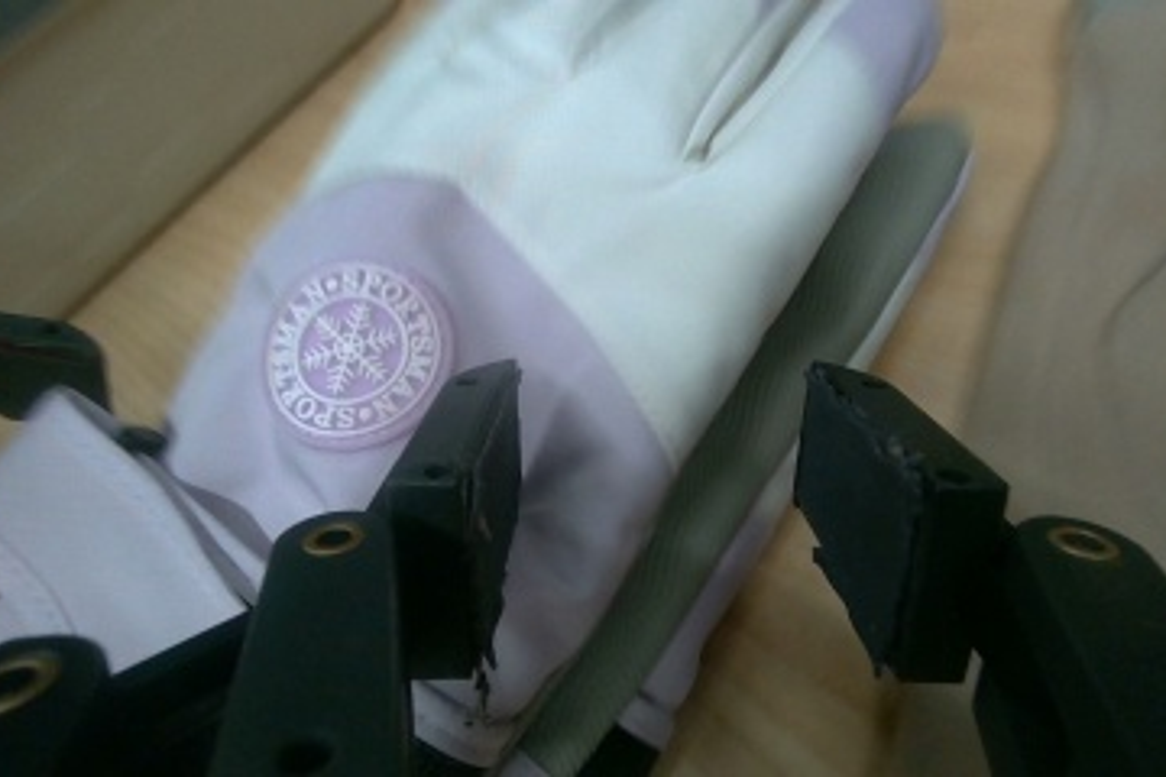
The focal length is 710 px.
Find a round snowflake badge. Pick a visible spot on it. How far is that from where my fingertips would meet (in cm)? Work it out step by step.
Where the fingertips would meet: at (647, 428), depth ≈ 11.2 cm
Round snowflake badge: at (357, 351), depth ≈ 10.4 cm
Forward = object depth − fingertip depth = 10.4 − 11.2 = -0.8 cm
Right of the fingertips ≈ -4.3 cm
Down from the fingertips ≈ -1.2 cm
Straight-line distance = √(forward² + right² + down²) = √((-0.8)² + (-4.3)² + (-1.2)²) = 4.5 cm
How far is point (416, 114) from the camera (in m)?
0.132
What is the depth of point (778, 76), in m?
0.130
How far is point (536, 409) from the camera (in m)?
0.108
